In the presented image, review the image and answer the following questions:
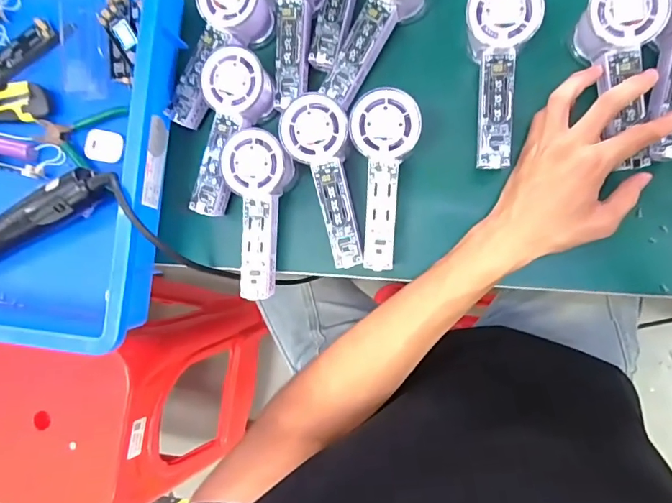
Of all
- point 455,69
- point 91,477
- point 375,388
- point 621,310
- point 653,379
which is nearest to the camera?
point 375,388

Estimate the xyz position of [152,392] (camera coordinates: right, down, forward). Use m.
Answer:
(-0.310, 0.239, 0.787)

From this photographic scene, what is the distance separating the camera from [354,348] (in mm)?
375

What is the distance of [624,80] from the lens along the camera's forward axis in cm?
35.8

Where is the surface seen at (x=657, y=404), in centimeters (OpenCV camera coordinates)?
(75.3, 35.9, 106.0)

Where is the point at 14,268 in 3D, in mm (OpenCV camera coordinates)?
(-334, 18, 488)

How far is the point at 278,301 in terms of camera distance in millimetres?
647

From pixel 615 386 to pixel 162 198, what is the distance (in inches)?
20.30

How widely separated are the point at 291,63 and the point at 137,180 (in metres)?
0.169

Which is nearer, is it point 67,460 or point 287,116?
point 287,116

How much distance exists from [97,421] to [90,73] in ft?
1.811

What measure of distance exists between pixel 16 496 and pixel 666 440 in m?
1.333

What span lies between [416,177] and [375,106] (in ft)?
0.276

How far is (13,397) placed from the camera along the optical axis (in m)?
0.777

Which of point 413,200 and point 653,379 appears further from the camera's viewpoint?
point 653,379

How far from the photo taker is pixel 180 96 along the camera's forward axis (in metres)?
0.438

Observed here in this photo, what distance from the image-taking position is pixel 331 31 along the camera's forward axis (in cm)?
41.4

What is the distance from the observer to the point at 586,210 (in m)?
0.351

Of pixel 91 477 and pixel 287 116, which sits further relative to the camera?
pixel 91 477

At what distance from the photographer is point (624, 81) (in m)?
0.349

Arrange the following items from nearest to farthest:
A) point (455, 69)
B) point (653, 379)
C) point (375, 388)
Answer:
1. point (375, 388)
2. point (455, 69)
3. point (653, 379)

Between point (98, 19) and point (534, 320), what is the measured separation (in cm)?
58.8

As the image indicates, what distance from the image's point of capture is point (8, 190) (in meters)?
0.518
